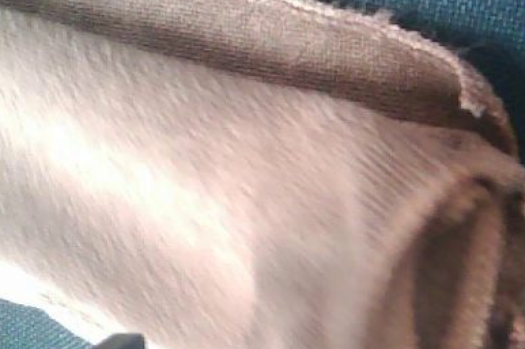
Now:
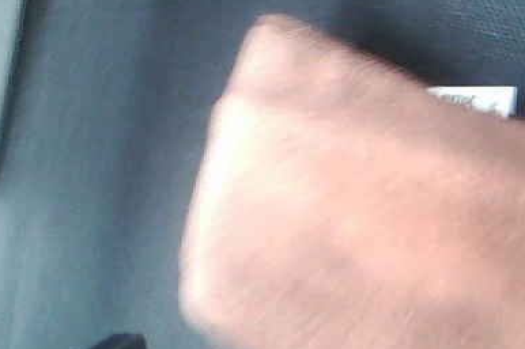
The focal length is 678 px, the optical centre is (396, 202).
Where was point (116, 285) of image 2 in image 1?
out of view
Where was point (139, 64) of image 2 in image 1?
out of view
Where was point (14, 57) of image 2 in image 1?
out of view
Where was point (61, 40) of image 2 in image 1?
out of view
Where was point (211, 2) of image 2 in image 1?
out of view
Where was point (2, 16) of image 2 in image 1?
out of view
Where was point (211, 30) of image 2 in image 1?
out of view
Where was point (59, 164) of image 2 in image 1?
out of view
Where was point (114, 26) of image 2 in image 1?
out of view
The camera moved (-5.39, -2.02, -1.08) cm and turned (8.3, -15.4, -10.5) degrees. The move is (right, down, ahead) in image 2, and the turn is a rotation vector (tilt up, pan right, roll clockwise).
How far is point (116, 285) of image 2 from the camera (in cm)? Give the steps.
In image 1: out of view, so can't triangulate
Depth by eye ≈ 36.8 cm
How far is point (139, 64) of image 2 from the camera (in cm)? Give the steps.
In image 1: out of view, so can't triangulate
Depth by eye ≈ 35.7 cm
